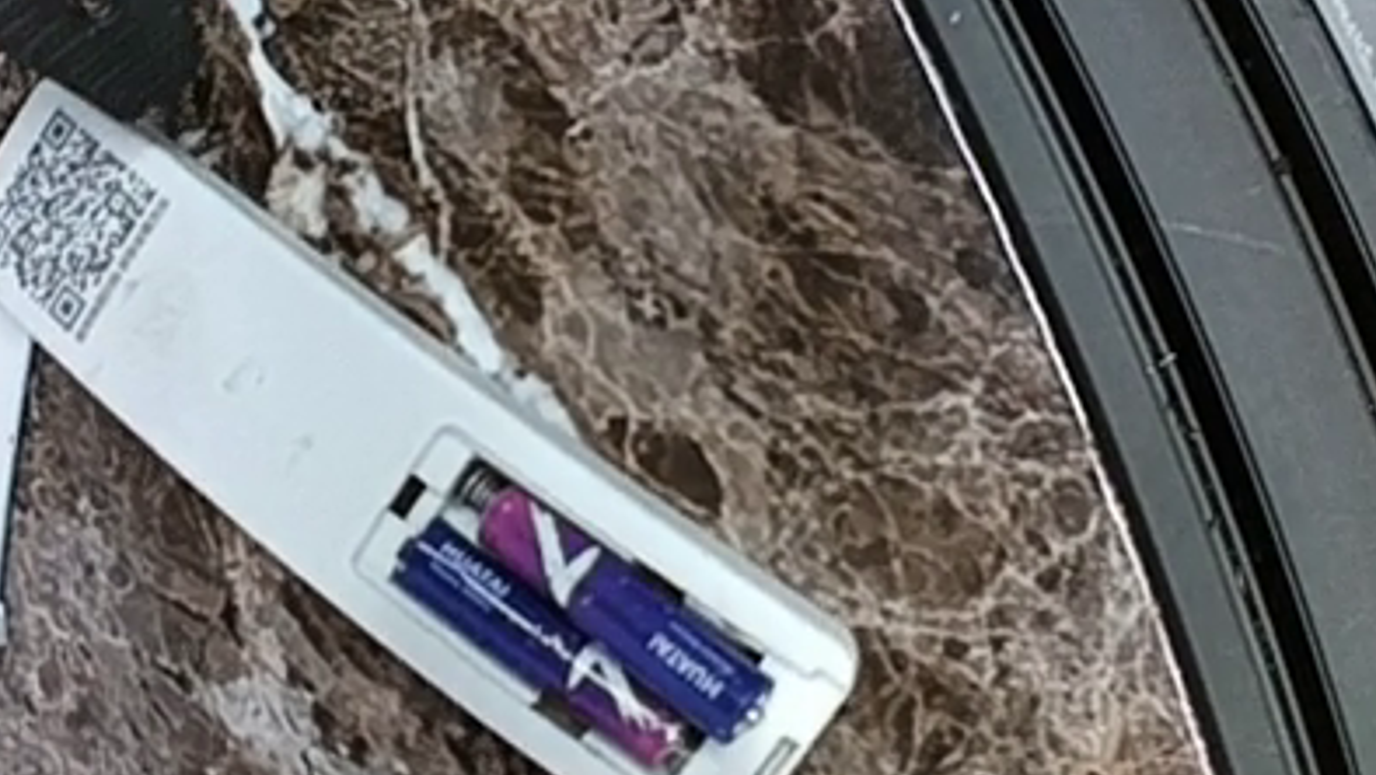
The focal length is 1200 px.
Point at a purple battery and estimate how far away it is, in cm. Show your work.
Location: (448, 574)
Endpoints: (406, 545), (682, 748)
Span in pixels = √((682 − 406)² + (748 − 545)²) = 343 px
True span ≈ 4.3 cm
Depth = focal length × true span / span in pixels = 1200 × 4.3 / 343 = 15.0 cm
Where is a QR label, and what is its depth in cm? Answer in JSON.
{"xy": [75, 214], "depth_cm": 16.6}
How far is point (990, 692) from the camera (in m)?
0.152
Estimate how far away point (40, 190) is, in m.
0.168
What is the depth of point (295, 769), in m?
0.167
